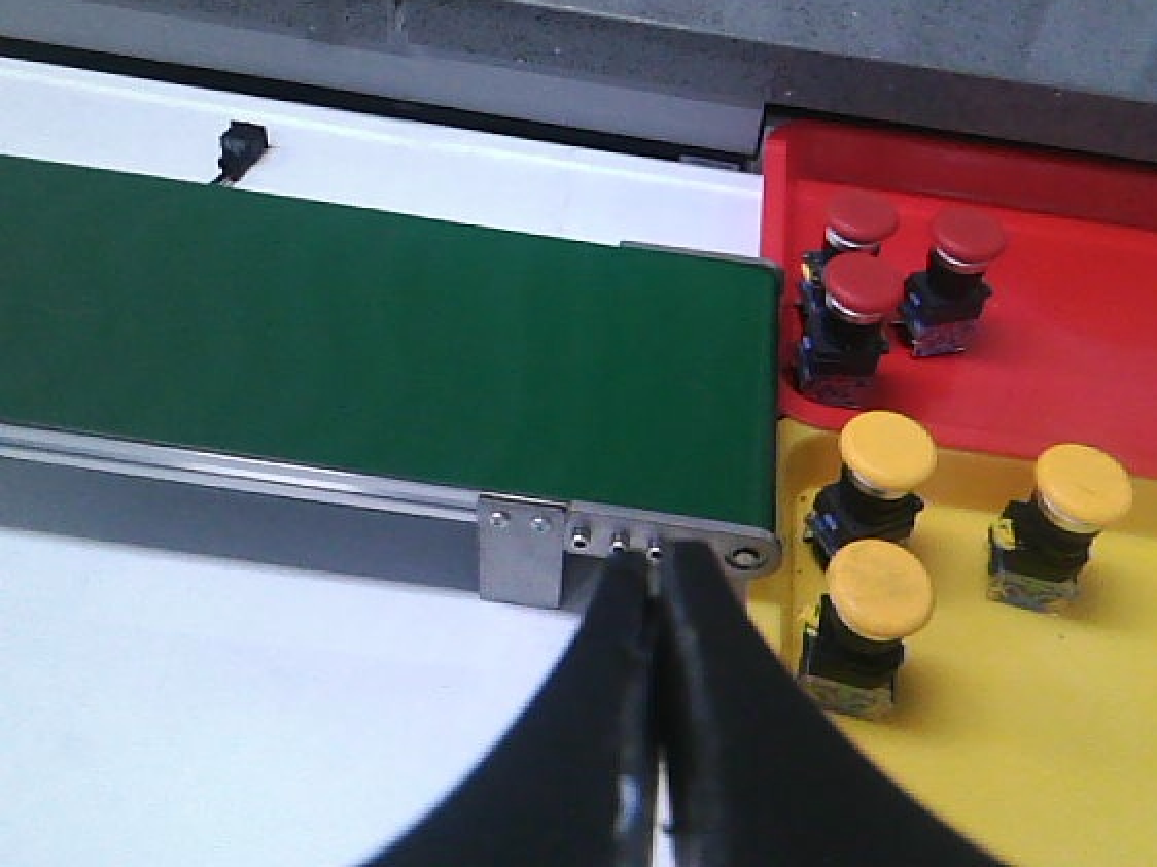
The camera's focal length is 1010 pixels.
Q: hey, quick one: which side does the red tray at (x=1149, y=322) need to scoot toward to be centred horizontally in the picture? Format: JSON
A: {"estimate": "left"}
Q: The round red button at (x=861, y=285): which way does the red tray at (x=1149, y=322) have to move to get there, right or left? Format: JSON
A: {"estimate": "left"}
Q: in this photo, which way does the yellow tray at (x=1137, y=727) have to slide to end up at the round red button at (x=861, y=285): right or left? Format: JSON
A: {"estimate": "left"}
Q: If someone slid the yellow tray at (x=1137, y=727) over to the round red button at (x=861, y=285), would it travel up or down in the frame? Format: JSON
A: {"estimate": "up"}
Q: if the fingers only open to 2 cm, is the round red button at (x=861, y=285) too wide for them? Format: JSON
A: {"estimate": true}
